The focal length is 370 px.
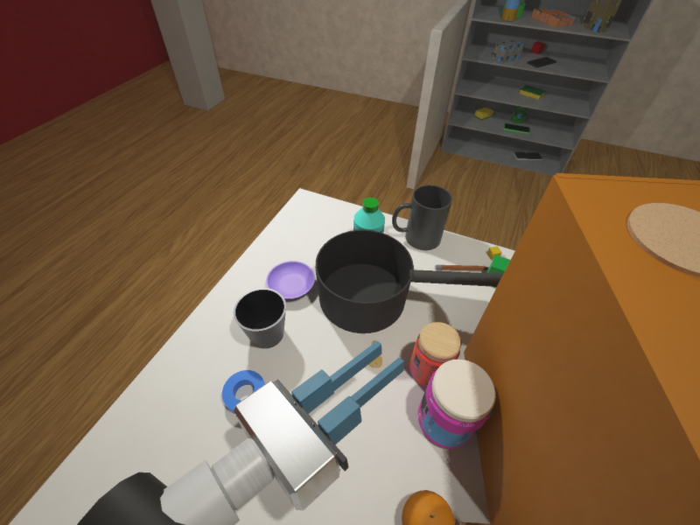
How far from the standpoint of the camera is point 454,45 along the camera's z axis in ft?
6.04

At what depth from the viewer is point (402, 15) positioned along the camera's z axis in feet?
7.76

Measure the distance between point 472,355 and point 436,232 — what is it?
0.887 ft

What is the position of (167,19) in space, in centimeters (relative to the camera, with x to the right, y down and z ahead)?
(-111.3, -148.1, 225.4)

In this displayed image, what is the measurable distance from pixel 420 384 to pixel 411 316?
13.0 centimetres

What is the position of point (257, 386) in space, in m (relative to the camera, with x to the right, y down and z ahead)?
(-0.142, 0.190, 0.567)

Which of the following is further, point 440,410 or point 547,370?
point 440,410

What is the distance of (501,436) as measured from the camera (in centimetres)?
45.2

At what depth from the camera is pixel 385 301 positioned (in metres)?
0.59

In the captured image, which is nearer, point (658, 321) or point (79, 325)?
point (658, 321)

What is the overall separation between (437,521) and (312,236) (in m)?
0.56

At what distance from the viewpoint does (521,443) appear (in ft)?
1.30

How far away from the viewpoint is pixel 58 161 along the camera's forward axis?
2185mm

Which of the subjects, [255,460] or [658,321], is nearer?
[658,321]

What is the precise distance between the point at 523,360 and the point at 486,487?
210 mm

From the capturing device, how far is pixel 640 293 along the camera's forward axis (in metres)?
0.27

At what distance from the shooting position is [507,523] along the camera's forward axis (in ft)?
1.38
